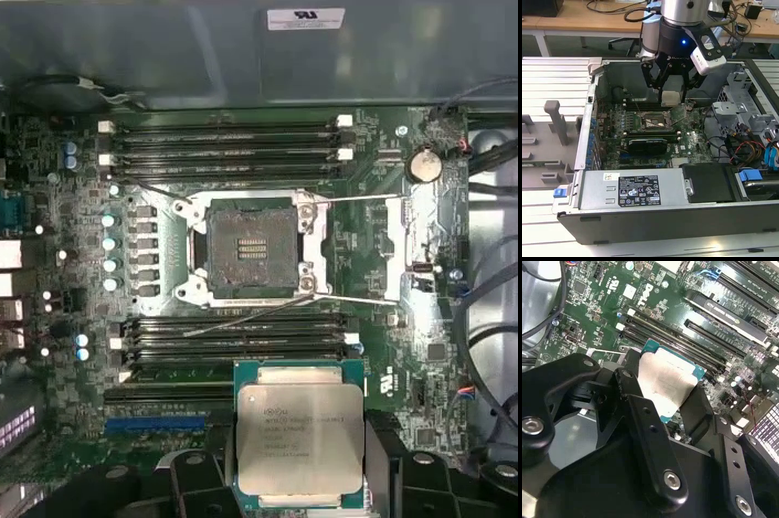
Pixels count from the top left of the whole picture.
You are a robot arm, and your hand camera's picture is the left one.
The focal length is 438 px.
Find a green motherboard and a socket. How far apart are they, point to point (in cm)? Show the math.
Green motherboard: pixel (413, 365), depth: about 29.6 cm
Socket: pixel (254, 250), depth: about 28.8 cm
Offset in the image plane: about 13.3 cm
Depth offset = 29.6 - 28.8 = 0.8 cm
Total distance = sqrt(offset in the image plane^2 + depth offset^2) = sqrt(13.3^2 + 0.8^2) = 13.3 cm
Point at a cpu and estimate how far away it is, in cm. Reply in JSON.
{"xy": [299, 435], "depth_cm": 14.5}
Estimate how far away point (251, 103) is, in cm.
28.3
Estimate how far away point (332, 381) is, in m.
0.149
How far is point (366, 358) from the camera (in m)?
0.295
